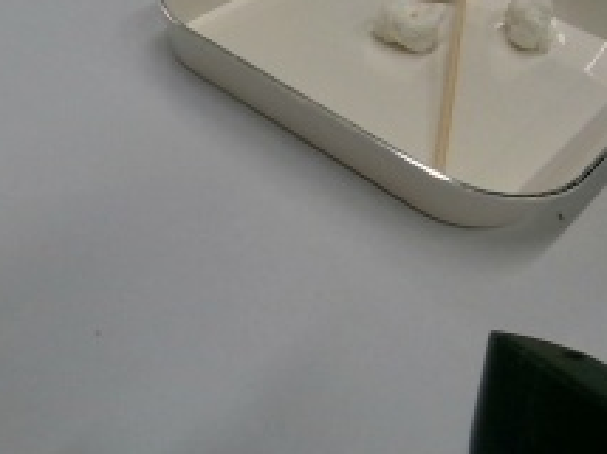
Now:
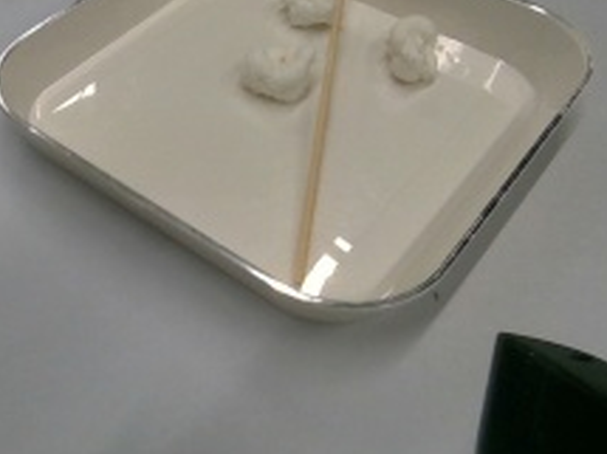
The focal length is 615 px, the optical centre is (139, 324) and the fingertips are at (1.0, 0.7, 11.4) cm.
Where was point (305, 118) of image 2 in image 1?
[433, 66]
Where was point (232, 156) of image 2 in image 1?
[369, 87]
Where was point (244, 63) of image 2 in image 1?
[379, 14]
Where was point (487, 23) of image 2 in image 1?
[598, 8]
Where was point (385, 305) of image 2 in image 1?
[529, 199]
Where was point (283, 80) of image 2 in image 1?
[418, 28]
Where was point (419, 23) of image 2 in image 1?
out of view
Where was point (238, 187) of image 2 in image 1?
[376, 110]
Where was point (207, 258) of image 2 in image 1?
[349, 162]
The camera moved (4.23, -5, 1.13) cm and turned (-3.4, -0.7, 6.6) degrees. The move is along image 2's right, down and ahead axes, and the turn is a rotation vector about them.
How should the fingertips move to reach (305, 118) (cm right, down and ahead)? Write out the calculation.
In image 1: (433, 66)
Lens distortion: small
With the camera's turn undone = (433, 66) rotated by (3.4, 0.7, -6.6) degrees = (416, -14)
Shift in y = -14 - 118 = -132 px
Pixels from centre = -14 - 324 = -338 px
Depth = (focal length * move down - pixels from centre * move ahead) / shift = (615 * (-5) - (-338) * 1.13) / (-132) = (-3075 - (-381.94)) / (-132) = -2693.06 / (-132) = 20.4 cm
Right of the camera = (x - centre x) * depth / focal length = (305 - 139) * 20.4 / 615 = 5.5 cm
Down from the camera = (y - centre y) * depth / focal length = (118 - 324) * 20.4 / 615 = -6.8 cm
Offset = (right, down, depth) - fingertips = (5.5, -6.8, 20.4) - (1.0, 0.7, 11.4) = (4.5, -7.5, 9.0) cm
Between the fingers? no
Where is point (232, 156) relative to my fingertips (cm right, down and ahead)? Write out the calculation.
In image 1: (369, 87)
Lens distortion: small
With the camera's turn undone = (369, 87) rotated by (3.4, 0.7, -6.6) degrees = (352, 17)
Shift in y = 17 - 156 = -139 px
Pixels from centre = 17 - 324 = -307 px
Depth = (focal length * move down - pixels from centre * move ahead) / shift = (615 * (-5) - (-307) * 1.13) / (-139) = (-3075 - (-346.91)) / (-139) = -2728.09 / (-139) = 19.6 cm
Right of the camera = (x - centre x) * depth / focal length = (232 - 139) * 19.6 / 615 = 3.0 cm
Down from the camera = (y - centre y) * depth / focal length = (156 - 324) * 19.6 / 615 = -5.4 cm
Offset = (right, down, depth) - fingertips = (3.0, -5.4, 19.6) - (1.0, 0.7, 11.4) = (2.0, -6.1, 8.2) cm
Between the fingers? no
